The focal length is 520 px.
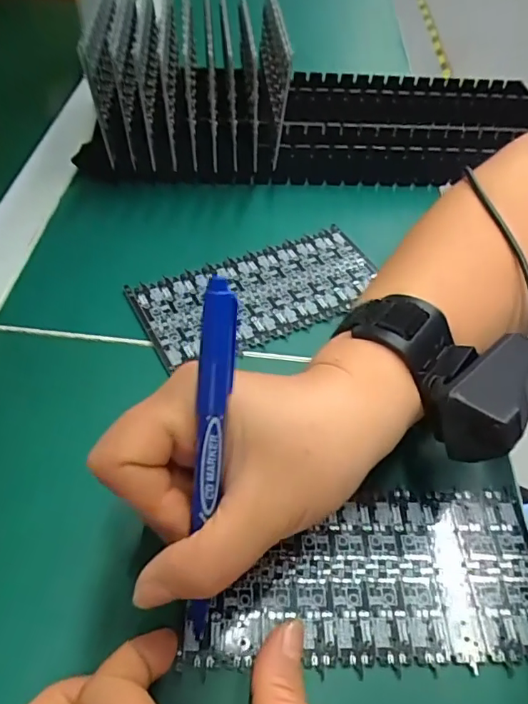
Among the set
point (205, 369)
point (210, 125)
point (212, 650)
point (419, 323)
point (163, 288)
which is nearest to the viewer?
point (205, 369)

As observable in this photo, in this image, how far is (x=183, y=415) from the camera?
187 mm

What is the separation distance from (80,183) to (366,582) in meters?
0.35

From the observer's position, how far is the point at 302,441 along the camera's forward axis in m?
0.20

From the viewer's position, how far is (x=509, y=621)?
22.7cm

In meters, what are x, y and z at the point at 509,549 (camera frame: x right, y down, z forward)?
(0.116, 0.093, 0.247)

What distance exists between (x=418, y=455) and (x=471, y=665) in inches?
3.93

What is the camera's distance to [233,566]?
181 mm

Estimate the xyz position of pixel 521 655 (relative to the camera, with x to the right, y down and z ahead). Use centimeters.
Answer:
(10.7, 12.7, 21.9)

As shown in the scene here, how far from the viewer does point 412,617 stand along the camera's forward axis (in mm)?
225

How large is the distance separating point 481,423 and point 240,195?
11.30 inches

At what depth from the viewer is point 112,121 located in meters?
0.39

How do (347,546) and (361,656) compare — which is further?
(347,546)

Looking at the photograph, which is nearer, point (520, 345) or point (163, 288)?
point (520, 345)

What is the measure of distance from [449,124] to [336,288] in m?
0.26

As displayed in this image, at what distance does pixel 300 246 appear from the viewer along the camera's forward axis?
14.73 inches

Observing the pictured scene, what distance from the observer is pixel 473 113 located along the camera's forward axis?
19.39 inches

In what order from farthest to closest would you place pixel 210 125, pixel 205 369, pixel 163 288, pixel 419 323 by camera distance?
pixel 210 125
pixel 163 288
pixel 419 323
pixel 205 369

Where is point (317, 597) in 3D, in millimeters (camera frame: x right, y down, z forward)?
(23, 107, 227)

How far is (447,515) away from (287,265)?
0.19 m

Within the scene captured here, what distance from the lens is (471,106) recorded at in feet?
1.60

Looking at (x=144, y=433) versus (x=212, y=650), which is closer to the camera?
(x=144, y=433)

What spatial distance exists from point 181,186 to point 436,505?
30.7cm
